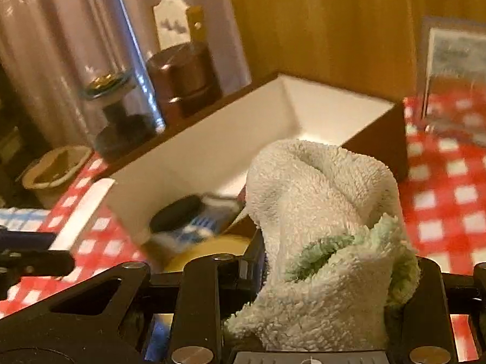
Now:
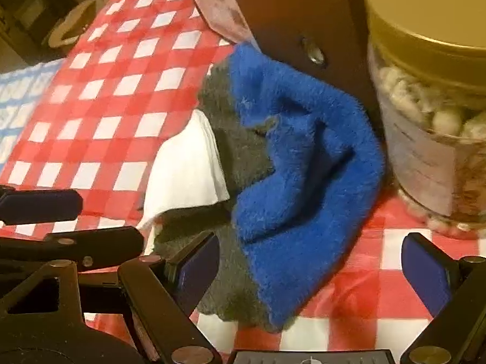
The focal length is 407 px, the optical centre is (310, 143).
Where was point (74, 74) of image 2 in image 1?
hidden
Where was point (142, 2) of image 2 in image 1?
hidden
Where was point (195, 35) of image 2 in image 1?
[119, 244]
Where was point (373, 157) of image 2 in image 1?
hidden
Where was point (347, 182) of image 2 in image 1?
out of view
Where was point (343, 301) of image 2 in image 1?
out of view
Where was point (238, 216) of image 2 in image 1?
out of view
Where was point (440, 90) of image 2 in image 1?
hidden
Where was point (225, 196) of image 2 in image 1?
out of view
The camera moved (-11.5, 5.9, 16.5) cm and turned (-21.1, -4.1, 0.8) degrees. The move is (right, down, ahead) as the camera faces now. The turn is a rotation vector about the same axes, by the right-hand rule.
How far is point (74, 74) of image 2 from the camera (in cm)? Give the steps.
Match in image 1: hidden, so can't triangulate
Depth by eye ~ 42.4 cm
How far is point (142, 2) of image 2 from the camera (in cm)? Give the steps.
Match in image 1: hidden, so can't triangulate
Depth by eye ~ 48.5 cm
